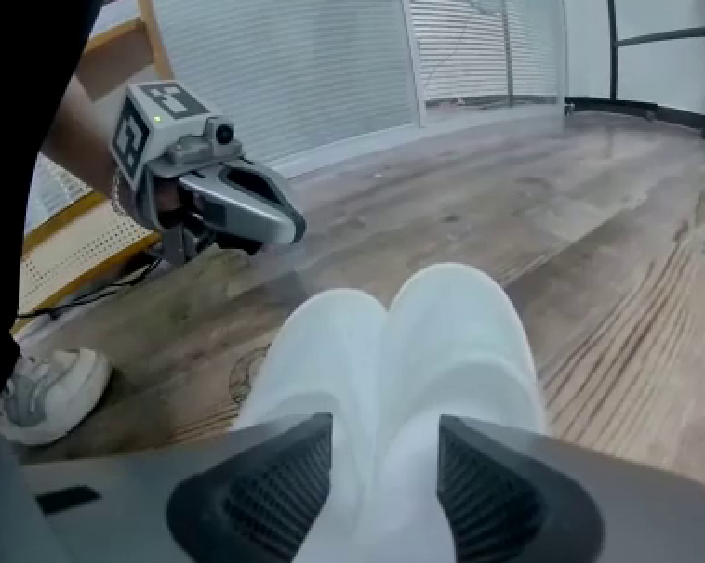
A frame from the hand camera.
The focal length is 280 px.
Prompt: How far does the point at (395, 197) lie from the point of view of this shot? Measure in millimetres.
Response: Around 490 millimetres

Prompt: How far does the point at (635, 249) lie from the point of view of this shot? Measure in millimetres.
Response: Around 220 millimetres

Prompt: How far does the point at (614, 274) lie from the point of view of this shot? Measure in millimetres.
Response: Around 206 millimetres

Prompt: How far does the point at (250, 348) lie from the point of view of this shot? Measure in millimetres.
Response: Around 261 millimetres

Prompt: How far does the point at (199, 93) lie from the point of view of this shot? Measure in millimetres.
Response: Around 703 millimetres

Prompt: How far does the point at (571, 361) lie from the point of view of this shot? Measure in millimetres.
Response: Around 159 millimetres

